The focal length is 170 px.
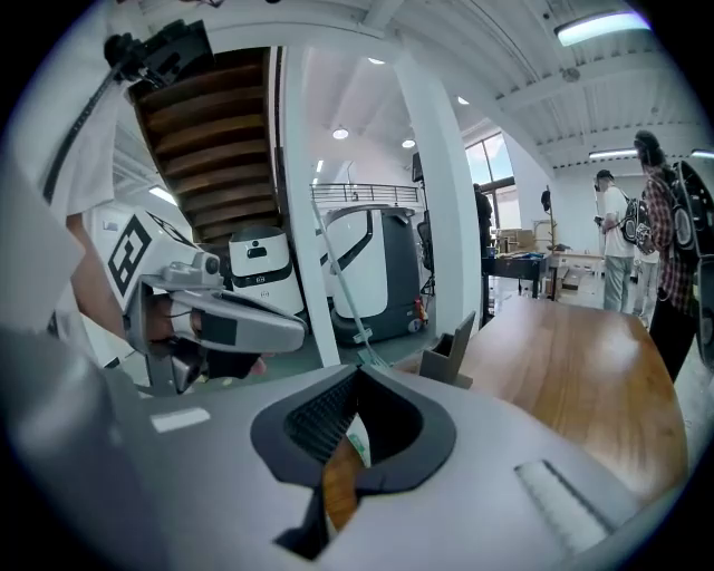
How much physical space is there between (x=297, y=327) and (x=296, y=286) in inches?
58.77

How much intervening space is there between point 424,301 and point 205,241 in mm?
3033

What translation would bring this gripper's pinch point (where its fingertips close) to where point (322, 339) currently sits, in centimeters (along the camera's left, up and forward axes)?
(18.6, -25.1, 75.9)

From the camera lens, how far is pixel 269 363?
44.70 inches

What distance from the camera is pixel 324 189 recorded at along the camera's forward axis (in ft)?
18.564

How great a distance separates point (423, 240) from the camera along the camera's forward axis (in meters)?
2.099

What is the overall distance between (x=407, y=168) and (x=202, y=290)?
796.0 cm

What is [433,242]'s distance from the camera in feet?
3.470

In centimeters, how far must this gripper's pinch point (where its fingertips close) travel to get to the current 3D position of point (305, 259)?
73.3

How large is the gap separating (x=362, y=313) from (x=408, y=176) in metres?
7.130

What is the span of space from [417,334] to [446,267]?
1.954 ft

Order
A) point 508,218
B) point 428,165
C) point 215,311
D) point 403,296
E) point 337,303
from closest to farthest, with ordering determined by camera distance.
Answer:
point 215,311 < point 428,165 < point 403,296 < point 337,303 < point 508,218

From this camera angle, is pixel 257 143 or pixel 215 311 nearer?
pixel 215 311

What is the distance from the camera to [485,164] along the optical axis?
4193 mm

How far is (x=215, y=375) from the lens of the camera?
0.356ft

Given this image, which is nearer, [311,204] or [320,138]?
[311,204]

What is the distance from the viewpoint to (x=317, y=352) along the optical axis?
123.8 centimetres

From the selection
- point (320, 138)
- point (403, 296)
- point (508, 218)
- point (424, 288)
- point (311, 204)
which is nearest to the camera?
point (311, 204)

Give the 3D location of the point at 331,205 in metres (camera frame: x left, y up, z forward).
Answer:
(0.996, 2.840, 5.819)

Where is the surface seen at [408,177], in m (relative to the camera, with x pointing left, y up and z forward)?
(-2.076, 4.386, 6.199)

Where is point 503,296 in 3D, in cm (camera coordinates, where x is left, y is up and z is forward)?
(-168.0, -15.3, 159.8)

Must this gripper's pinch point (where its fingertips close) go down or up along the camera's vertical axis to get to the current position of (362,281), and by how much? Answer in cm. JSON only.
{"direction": "up", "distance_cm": 6.2}

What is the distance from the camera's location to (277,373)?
3.379ft

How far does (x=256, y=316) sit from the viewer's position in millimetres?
107

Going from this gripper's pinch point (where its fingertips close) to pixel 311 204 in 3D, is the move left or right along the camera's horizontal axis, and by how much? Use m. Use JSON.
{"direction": "left", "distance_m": 0.220}

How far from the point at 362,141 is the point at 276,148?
5.190m
